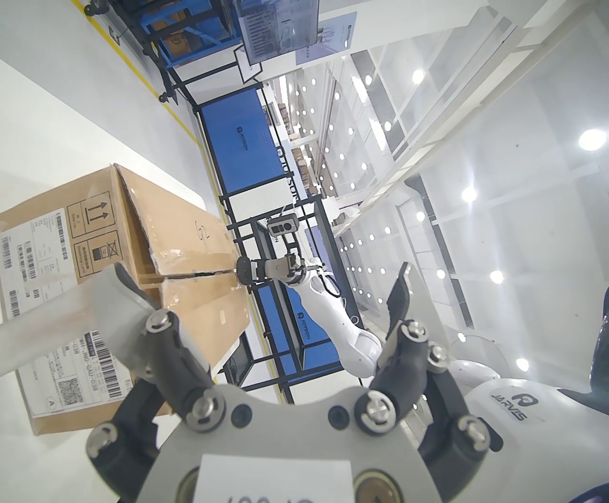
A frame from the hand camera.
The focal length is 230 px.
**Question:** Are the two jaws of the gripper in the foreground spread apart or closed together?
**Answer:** Spread apart

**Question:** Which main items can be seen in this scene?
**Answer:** Cardboard box, shipping labels, robot arm, gripper, blue panels, black metal frames, ceiling lights

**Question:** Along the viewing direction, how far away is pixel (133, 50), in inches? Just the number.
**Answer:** 79.3

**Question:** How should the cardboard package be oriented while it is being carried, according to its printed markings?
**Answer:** With its printed arrows pointing up

